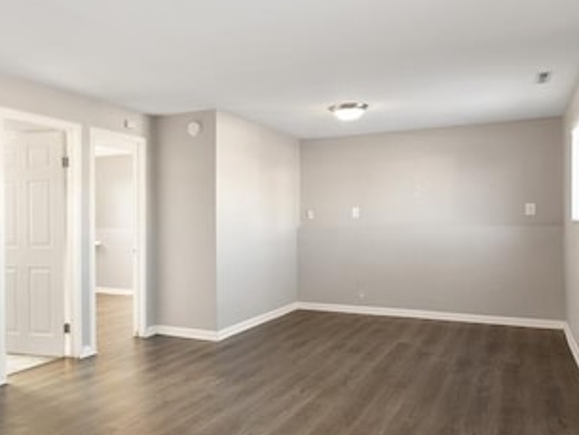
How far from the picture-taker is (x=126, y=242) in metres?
9.18

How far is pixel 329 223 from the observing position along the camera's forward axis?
7.89 metres

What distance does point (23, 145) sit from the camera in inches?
194

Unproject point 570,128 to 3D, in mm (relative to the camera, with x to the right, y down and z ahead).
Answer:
(2623, -866, 5922)

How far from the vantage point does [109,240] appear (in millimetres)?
9301

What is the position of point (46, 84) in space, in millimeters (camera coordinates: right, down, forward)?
(-2056, -1125, 4332)

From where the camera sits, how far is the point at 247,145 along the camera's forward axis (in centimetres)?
651

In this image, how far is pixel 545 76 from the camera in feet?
16.0

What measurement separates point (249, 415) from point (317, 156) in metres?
4.89

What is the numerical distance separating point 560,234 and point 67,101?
5.57m

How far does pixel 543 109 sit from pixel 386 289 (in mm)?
2775

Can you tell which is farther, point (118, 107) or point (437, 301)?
point (437, 301)

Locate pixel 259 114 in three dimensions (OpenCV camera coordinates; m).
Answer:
(-0.38, -1.14, 6.13)

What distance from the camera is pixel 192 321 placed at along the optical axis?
587 cm

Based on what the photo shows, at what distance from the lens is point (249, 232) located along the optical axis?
6.54 meters

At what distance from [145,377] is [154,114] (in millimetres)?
2911

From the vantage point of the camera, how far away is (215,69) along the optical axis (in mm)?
4170

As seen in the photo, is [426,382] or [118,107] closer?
[426,382]

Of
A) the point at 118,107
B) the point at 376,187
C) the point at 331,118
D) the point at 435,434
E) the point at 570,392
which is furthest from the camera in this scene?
the point at 376,187

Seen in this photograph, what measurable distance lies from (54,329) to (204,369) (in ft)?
4.90

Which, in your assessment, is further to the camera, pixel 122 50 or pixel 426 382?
pixel 426 382

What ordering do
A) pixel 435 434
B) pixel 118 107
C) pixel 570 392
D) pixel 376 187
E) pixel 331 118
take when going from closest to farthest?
pixel 435 434 < pixel 570 392 < pixel 118 107 < pixel 331 118 < pixel 376 187

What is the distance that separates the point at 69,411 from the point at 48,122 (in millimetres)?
2417
